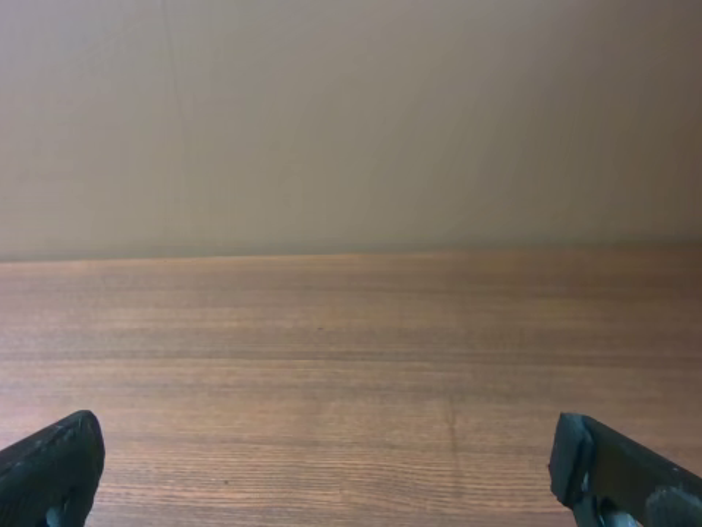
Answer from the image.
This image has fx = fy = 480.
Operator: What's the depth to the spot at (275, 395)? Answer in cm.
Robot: ~38.3 centimetres
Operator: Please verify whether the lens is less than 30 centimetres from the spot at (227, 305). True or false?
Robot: false
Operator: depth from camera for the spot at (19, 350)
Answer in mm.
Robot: ~452 millimetres
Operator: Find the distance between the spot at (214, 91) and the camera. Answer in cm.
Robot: ~55.5 centimetres
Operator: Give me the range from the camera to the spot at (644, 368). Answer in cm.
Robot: ~39.8 centimetres
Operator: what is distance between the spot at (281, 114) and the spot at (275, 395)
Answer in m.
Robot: ~0.340 metres
